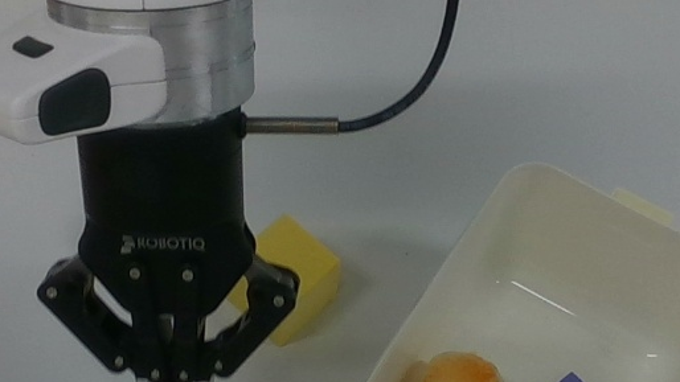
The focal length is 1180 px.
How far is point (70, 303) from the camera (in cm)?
56.9
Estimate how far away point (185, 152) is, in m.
0.50
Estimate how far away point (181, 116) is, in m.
0.50
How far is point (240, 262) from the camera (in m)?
0.55
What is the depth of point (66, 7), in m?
0.48
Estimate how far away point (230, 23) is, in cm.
48.5
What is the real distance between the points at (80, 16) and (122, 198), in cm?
8.0
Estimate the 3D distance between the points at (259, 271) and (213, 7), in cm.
13.2
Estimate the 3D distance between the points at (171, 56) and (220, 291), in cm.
12.4
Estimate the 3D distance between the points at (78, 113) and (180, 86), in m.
0.04
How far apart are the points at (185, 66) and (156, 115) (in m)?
0.02
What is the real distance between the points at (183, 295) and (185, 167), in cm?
7.0
